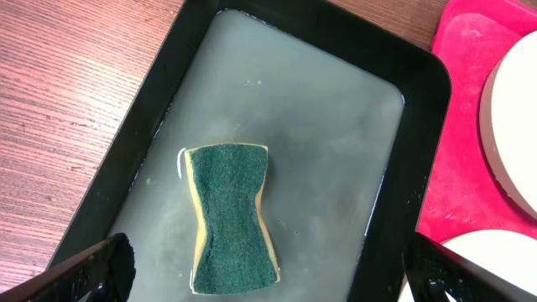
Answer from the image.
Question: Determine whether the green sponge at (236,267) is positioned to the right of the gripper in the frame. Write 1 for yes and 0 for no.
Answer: 0

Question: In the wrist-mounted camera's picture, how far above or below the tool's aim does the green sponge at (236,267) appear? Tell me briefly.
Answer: Just 0.059 metres down.

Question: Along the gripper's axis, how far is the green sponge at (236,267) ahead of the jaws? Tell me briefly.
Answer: Something like 0.042 metres.

